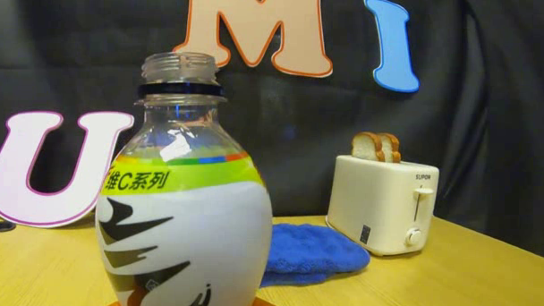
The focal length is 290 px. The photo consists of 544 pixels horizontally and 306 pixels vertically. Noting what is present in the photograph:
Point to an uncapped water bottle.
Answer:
(182,245)

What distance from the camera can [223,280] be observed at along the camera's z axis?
7.2 cm

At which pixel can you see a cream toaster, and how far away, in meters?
(382, 206), 0.411 meters

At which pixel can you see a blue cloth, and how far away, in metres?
(311, 252), 0.347 metres

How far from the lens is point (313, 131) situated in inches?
25.69

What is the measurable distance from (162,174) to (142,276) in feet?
0.11

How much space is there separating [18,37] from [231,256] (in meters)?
0.74

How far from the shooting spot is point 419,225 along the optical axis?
1.329ft

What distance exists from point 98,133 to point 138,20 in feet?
0.97

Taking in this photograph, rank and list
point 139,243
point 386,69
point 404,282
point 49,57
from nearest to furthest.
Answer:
point 139,243 → point 404,282 → point 49,57 → point 386,69

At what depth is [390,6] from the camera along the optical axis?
67.7cm

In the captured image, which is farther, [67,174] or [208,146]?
[67,174]

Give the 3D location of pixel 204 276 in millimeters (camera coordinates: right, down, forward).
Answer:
(-16, 37, 68)

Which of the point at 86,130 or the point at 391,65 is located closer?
the point at 86,130

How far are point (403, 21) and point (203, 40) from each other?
573 millimetres

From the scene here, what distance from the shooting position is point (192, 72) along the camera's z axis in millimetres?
82

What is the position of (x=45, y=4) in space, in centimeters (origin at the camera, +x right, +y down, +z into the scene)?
(-48.9, -42.4, 43.0)

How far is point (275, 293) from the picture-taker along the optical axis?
0.29 m

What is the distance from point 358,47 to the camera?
2.166 feet

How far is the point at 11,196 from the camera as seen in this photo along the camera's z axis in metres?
0.36
